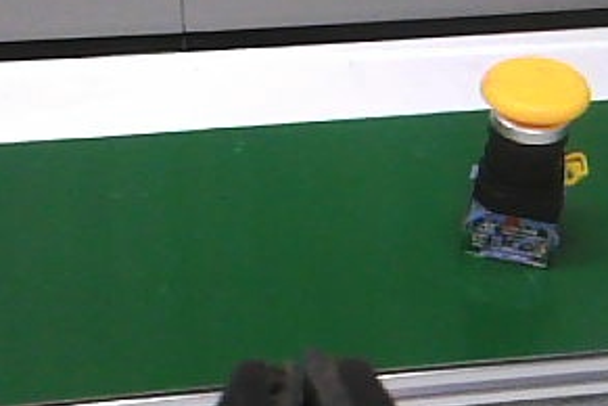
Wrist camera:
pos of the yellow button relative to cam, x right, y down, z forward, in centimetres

8.4, -3.4, 35.6

